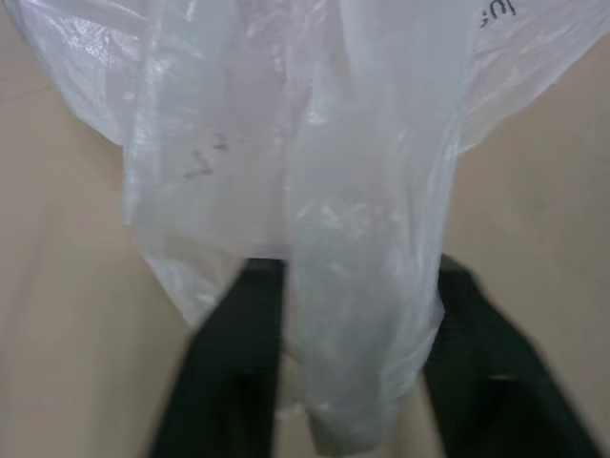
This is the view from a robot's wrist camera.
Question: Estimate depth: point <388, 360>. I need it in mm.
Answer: 66 mm

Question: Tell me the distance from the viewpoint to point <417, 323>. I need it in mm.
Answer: 67 mm

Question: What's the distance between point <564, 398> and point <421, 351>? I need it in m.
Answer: 0.026 m

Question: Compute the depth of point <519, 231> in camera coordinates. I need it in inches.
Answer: 4.7 in

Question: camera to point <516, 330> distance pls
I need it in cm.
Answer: 6.5 cm

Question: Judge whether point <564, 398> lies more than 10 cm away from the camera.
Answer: No

